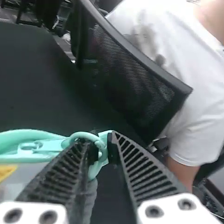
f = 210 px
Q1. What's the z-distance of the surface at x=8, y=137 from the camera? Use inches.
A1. ~5.4 inches

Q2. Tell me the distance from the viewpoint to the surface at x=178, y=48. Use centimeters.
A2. ~44.2 centimeters

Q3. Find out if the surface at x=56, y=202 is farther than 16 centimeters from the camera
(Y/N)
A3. N

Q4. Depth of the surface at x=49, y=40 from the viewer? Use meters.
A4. ~0.718 meters

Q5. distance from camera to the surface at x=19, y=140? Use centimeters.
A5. ~14.1 centimeters

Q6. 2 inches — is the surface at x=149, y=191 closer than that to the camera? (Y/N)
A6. N

